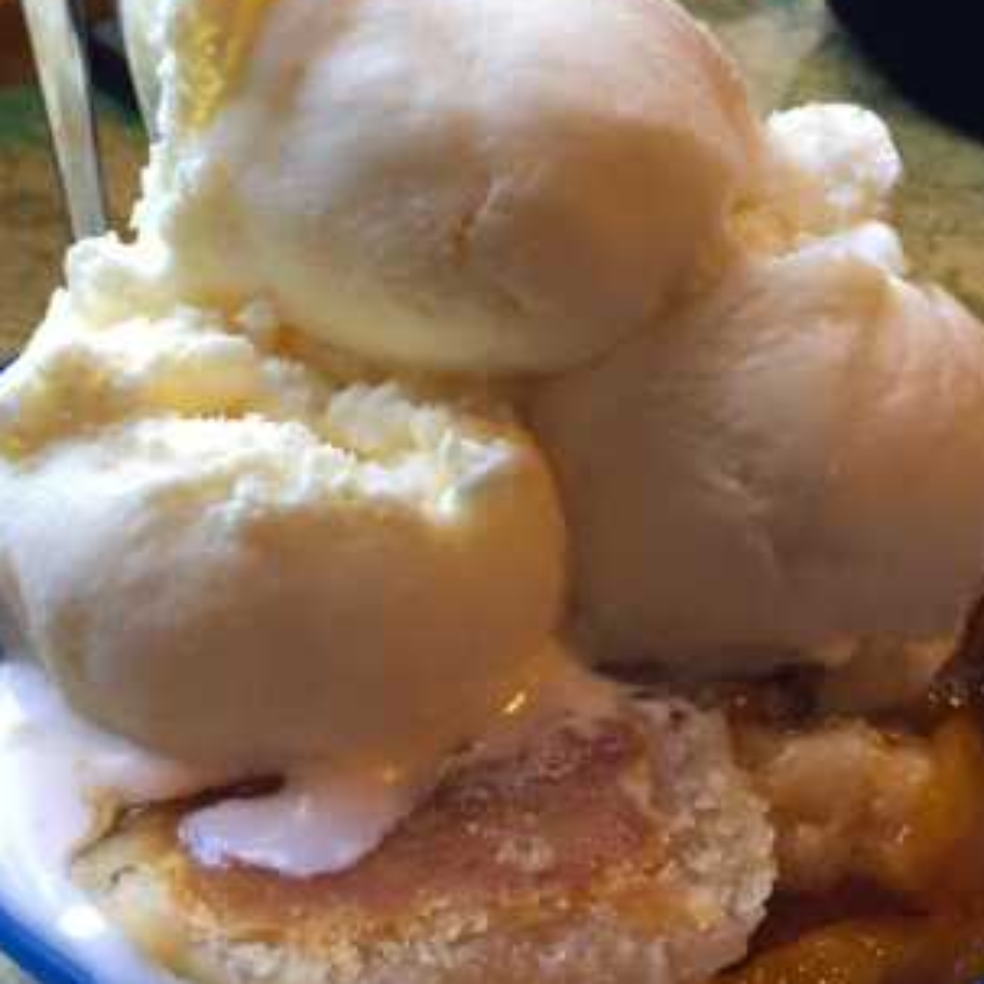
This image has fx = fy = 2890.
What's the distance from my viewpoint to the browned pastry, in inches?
12.1 inches.
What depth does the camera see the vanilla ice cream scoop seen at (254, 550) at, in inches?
12.1 inches.
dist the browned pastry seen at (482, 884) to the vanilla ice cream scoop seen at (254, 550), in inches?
1.7 inches.
